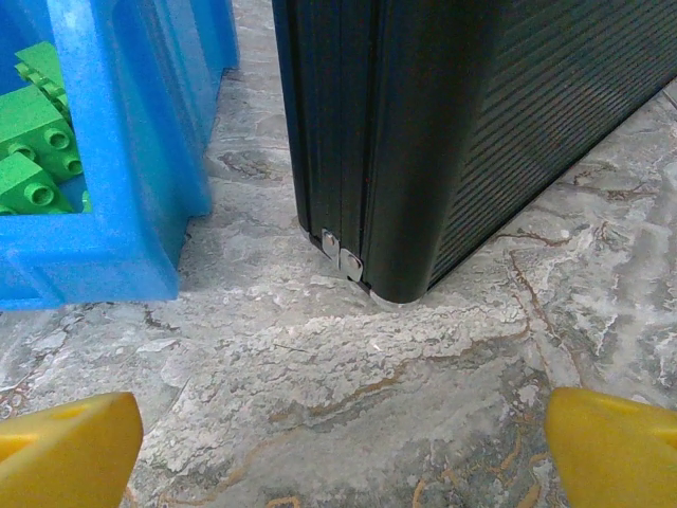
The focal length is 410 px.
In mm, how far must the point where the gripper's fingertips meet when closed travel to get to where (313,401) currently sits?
59

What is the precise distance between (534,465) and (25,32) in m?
0.355

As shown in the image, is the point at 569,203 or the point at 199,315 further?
the point at 569,203

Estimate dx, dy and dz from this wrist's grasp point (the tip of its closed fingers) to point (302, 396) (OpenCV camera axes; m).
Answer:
(-0.015, 0.016, 0.057)

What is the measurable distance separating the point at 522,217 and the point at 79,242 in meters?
0.186

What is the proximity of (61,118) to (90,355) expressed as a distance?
0.115 meters

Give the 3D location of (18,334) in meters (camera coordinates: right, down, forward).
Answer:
(-0.130, 0.032, 0.165)

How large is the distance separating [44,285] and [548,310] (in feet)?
0.618

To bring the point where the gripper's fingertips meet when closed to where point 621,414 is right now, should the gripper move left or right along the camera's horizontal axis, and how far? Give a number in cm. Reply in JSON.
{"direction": "right", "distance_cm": 5.1}

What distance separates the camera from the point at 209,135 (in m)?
0.237

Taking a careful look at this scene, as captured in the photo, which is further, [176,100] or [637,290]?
[637,290]

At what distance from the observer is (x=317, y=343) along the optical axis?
0.163m

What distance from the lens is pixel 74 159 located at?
0.205 m

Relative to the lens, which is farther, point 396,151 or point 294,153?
point 294,153

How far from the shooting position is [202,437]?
0.142 meters

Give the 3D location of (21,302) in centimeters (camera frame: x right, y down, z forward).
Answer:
(-11.5, 1.7, 14.8)

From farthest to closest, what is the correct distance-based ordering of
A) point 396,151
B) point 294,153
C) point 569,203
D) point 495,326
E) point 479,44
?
1. point 569,203
2. point 495,326
3. point 294,153
4. point 396,151
5. point 479,44

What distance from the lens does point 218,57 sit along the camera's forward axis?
26.6 centimetres

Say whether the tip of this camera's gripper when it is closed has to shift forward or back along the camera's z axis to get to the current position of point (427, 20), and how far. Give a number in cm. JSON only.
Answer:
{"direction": "back", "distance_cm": 1.8}

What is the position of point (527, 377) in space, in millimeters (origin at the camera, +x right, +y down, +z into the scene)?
(70, 46, 154)

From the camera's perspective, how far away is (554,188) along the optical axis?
21.4 cm

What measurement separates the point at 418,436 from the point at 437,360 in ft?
0.097

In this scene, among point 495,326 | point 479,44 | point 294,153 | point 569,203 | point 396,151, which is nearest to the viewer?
point 479,44

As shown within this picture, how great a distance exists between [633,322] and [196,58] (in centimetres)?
23.1

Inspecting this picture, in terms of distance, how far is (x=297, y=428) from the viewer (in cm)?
14.3

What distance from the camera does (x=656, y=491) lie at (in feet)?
0.208

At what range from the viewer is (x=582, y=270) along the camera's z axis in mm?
184
